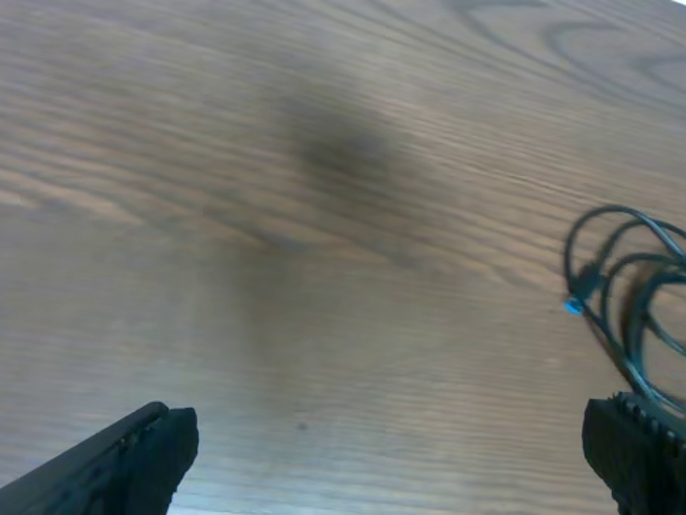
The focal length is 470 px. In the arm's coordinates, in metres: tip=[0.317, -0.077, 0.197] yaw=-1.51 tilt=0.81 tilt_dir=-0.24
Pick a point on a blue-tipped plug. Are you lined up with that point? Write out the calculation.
Blue-tipped plug: pixel (583, 285)
Spot straight below the gripper: (286, 412)
Error right in the picture ≈ 0.221 m
Error up in the picture ≈ 0.097 m
Picture right, in the arm's axes = (cos(yaw), sin(yaw)) = (cos(-1.51), sin(-1.51)) = (0.061, -0.998)
Picture up, in the arm's axes = (-sin(yaw), cos(yaw)) = (0.998, 0.061)
Move = error right · picture right + error up · picture up = 0.221 · (0.061, -0.998) + 0.097 · (0.998, 0.061) = (0.110, -0.215) m
New position = tip + move = (0.317, -0.077) + (0.110, -0.215) = (0.427, -0.292) m
Length of the move = √(0.110² + (-0.215)²) = 0.242 m
Lined up (within 0.02 m)? 0.242 ≥ 0.02, so no
